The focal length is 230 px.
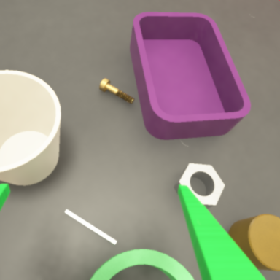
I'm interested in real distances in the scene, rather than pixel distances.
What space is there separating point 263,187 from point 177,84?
0.154 metres

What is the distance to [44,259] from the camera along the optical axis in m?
0.193

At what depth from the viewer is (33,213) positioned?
0.677ft

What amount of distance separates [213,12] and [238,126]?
21.2 cm

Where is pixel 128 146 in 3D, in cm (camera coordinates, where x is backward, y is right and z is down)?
(-25.1, -1.2, 0.7)

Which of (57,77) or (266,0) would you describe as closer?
(57,77)

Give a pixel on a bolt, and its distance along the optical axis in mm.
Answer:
[114, 91], 268 mm

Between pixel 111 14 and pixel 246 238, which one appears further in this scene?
pixel 111 14

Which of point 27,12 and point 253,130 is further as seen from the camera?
point 27,12

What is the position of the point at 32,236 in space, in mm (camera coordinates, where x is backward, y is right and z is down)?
(-198, -94, 84)

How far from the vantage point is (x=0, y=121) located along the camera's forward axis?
0.212 meters

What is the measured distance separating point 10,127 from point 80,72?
109 millimetres

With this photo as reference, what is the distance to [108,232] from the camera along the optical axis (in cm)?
21.0

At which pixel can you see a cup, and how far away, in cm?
[3,127], 21.7 cm

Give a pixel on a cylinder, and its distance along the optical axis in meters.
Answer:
(266, 242), 0.192 meters

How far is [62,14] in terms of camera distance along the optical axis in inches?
12.88

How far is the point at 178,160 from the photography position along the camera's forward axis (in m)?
0.253

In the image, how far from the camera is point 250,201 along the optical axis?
24.5 centimetres

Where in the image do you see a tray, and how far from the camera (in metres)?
(185, 76), 0.305 metres

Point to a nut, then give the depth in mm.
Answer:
[206,178], 237 mm

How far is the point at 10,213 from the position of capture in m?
0.203

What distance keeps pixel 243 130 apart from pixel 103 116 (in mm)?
168
